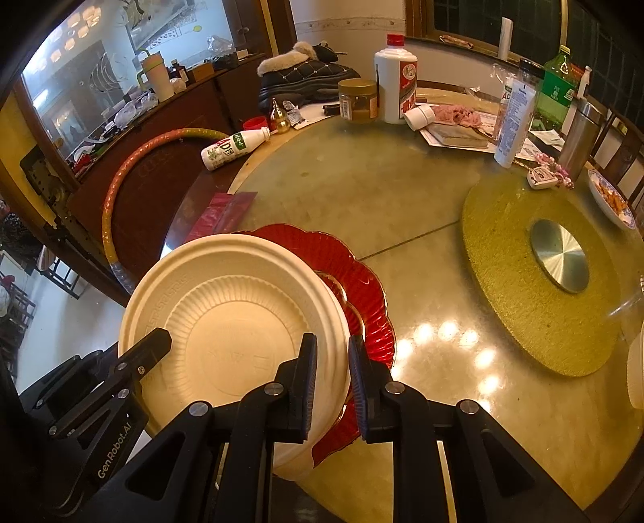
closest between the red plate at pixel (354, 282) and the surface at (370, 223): the red plate at pixel (354, 282)
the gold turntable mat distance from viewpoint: 23 cm
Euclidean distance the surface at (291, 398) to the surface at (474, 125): 56 cm
